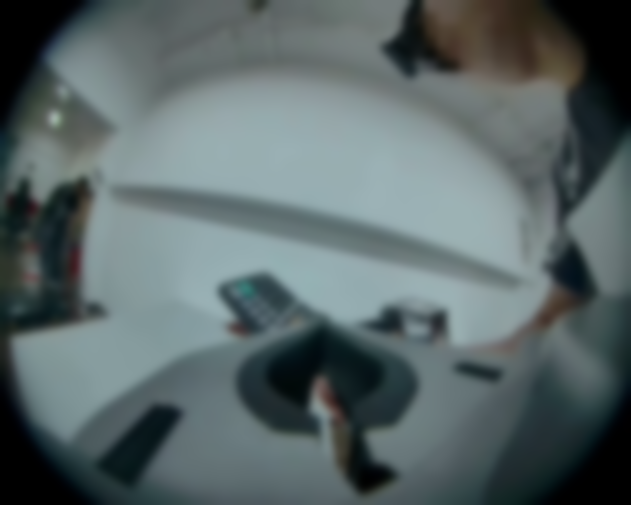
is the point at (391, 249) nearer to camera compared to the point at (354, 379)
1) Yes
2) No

2)

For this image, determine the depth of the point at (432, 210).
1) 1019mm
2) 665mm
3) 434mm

2)

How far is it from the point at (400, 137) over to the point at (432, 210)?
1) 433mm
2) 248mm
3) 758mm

1)

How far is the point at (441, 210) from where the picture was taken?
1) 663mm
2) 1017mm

1)

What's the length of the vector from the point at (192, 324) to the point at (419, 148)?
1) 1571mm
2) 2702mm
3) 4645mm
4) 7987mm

1)

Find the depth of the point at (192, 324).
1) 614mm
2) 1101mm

1)

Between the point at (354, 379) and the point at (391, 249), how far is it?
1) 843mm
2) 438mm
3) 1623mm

1)

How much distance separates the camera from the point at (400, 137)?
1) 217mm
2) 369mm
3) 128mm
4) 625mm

4)

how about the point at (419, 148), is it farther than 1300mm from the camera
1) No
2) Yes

1)

